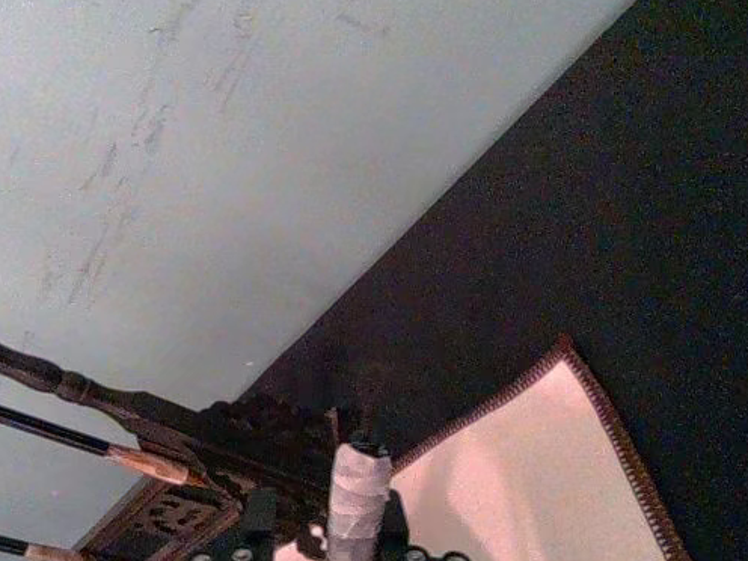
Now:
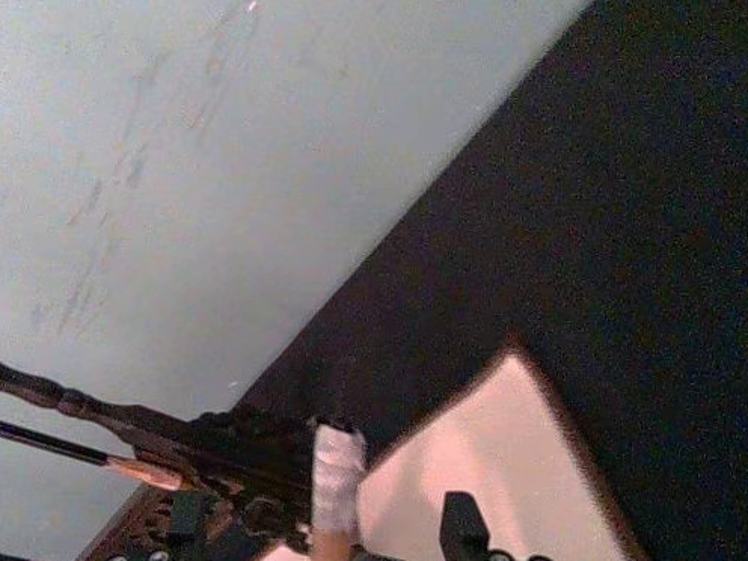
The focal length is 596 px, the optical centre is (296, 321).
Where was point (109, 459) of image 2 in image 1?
[110, 449]
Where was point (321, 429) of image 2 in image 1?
[343, 448]
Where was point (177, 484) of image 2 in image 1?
[183, 479]
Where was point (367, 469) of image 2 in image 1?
[389, 470]
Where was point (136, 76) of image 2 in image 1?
[157, 27]
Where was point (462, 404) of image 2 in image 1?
[500, 409]
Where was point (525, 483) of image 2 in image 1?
[571, 506]
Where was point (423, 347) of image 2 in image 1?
[458, 341]
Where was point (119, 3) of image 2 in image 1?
out of view
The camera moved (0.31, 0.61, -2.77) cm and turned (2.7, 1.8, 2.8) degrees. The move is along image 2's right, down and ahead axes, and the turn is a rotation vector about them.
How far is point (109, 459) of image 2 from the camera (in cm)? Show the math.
In image 1: (110, 449)
Lens distortion: small
With the camera's turn undone = (110, 449) rotated by (-2.7, -1.8, -2.8) degrees = (94, 490)
Disparity in y = 490 - 459 = 31 px
Pixels from centre = 490 - 321 = 169 px
Depth = (focal length · move down - pixels from centre · move ahead) / disparity = (596 · 0.61 - 169 · (-2.77)) / 31 = (363.56 - (-468.13)) / 31 = 831.69 / 31 = 26.8 cm
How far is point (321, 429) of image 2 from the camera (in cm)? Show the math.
In image 1: (343, 448)
Lens distortion: small
With the camera's turn undone = (343, 448) rotated by (-2.7, -1.8, -2.8) degrees = (332, 475)
Disparity in y = 475 - 429 = 46 px
Pixels from centre = 475 - 321 = 154 px
Depth = (focal length · move down - pixels from centre · move ahead) / disparity = (596 · 0.61 - 154 · (-2.77)) / 46 = (363.56 - (-426.58)) / 46 = 790.14 / 46 = 17.2 cm
